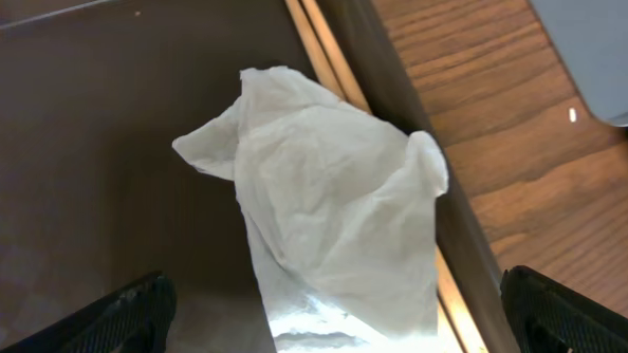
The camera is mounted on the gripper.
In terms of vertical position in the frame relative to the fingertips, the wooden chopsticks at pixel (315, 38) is further up.
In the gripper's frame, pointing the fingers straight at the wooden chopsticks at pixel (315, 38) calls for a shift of 0.9cm left and 5.7cm up.
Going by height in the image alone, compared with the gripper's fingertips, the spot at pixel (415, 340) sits lower.
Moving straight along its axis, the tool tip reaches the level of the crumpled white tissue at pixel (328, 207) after 2.3cm.
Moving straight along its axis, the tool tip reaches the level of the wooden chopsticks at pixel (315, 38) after 7.6cm.
